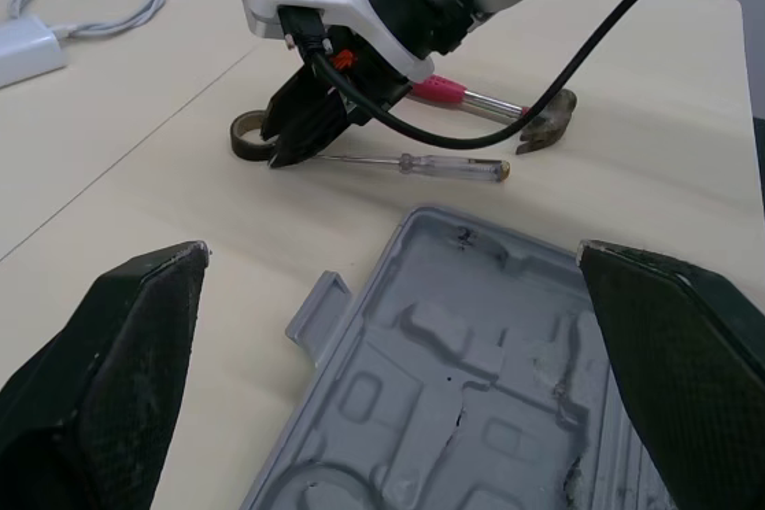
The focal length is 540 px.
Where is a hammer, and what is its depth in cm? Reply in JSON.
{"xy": [546, 129], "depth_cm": 37.2}
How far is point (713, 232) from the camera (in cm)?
32.9
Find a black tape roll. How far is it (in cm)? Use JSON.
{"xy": [251, 151], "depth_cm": 36.4}
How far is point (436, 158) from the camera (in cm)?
35.8
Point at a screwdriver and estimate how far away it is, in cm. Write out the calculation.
Pixel: (431, 165)
Endpoints: (317, 155), (508, 172)
Apparent size = √((508 − 317)² + (172 − 155)²) = 192 px
Physical size ≈ 12.6 cm
Depth = focal length × physical size ÷ apparent size = 540 × 12.6 ÷ 192 = 35.4 cm
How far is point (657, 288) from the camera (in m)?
0.078
